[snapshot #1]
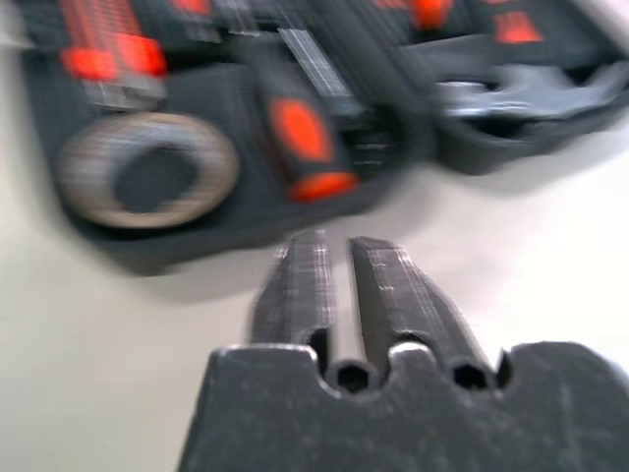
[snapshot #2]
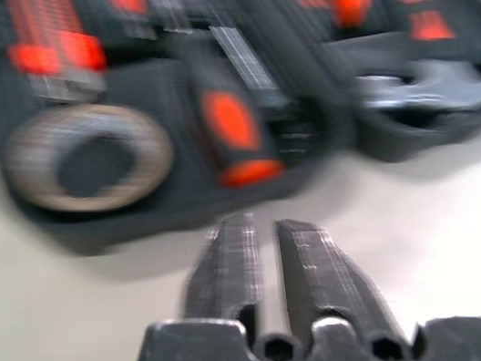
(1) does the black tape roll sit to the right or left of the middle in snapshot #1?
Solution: left
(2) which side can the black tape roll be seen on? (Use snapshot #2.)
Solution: left
